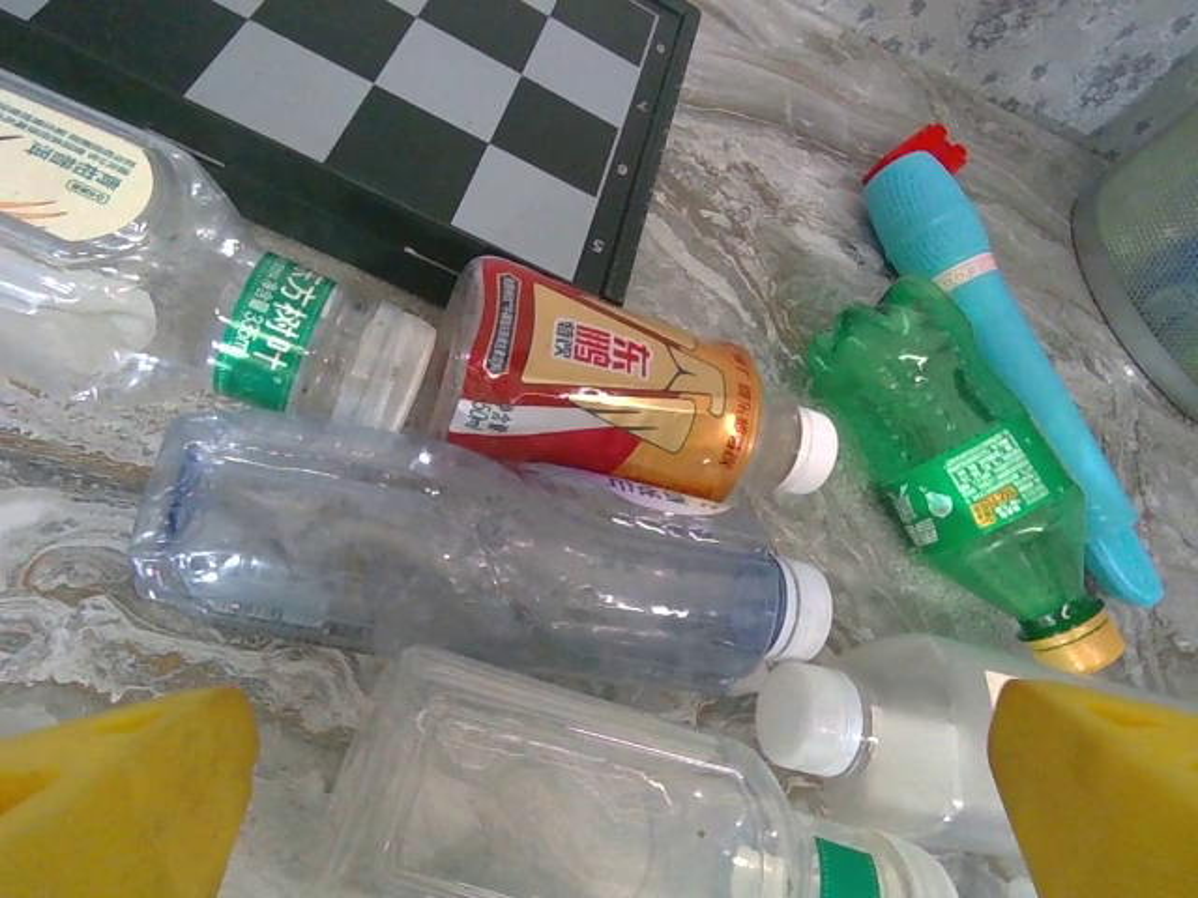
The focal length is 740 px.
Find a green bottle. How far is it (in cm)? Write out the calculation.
Location: (966, 472)
Endpoints: (857, 307), (1097, 668)
Apparent span = √((1097 − 857)² + (668 − 307)²) = 433 px
Real span ≈ 15.7 cm
Depth = focal length × real span / apparent span = 740 × 15.7 / 433 = 26.8 cm
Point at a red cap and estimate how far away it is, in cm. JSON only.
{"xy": [938, 131], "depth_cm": 40.9}
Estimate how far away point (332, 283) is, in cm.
19.4
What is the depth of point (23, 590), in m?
0.18
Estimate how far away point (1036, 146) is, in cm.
51.2
